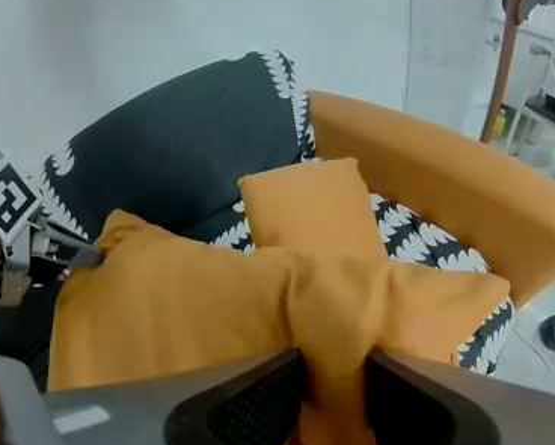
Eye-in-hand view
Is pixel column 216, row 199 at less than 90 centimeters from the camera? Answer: Yes
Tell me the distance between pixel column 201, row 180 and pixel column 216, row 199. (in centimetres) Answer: About 5.2 centimeters
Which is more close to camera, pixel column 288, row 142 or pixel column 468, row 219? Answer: Pixel column 468, row 219
